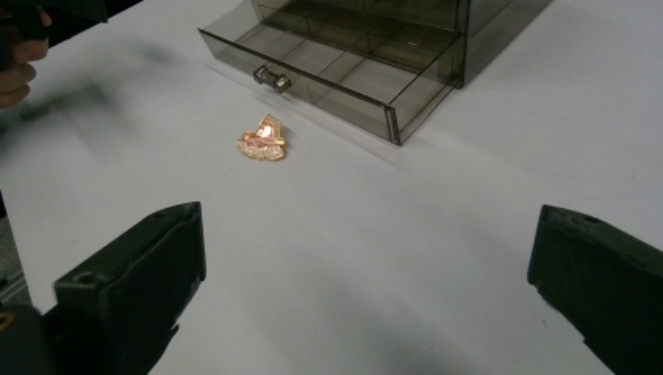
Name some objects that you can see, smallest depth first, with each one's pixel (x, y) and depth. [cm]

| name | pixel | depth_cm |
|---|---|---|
| shiny gold hair clip | [266, 142] | 22.9 |
| transparent gray drawer box | [380, 67] | 25.9 |

